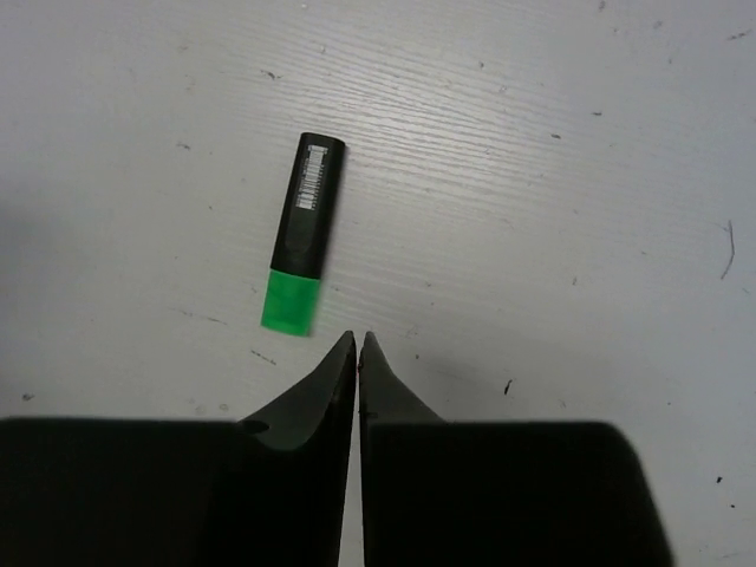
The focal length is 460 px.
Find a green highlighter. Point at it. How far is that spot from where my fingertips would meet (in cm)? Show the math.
Where the fingertips would meet: at (358, 342), depth ≈ 14.9 cm
Green highlighter: at (298, 262), depth ≈ 23.9 cm
Forward = object depth - fingertip depth = 23.9 - 14.9 = 9.0 cm
Right of the fingertips ≈ -3.5 cm
Down from the fingertips ≈ -3.1 cm
Straight-line distance = sqrt(forward^2 + right^2 + down^2) = sqrt(9.0^2 + (-3.5)^2 + (-3.1)^2) = 10.1 cm
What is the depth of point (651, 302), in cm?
23.5
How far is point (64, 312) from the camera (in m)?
0.276
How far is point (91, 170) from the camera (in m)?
0.263
